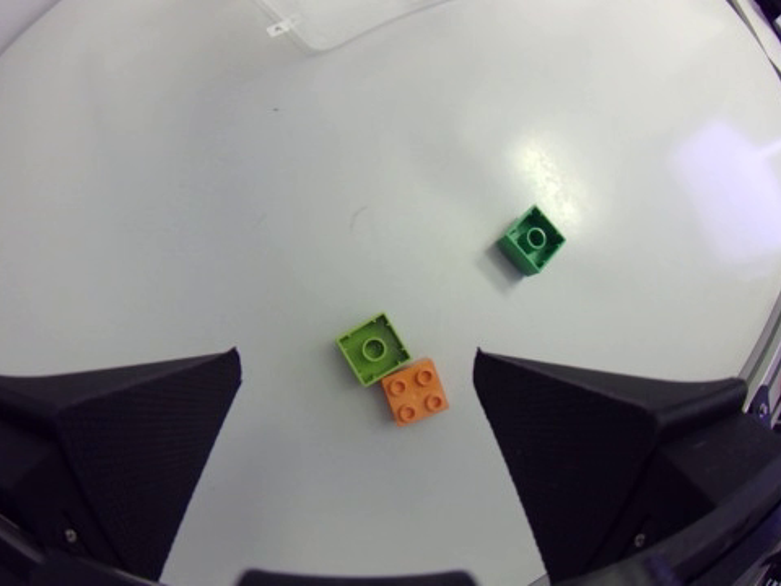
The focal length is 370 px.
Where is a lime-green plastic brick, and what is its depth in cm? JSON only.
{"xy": [373, 349], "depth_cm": 20.4}
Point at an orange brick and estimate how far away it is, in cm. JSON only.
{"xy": [415, 397], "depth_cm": 19.6}
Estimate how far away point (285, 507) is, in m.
0.202
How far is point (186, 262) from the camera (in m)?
0.232
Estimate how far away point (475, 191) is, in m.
0.237
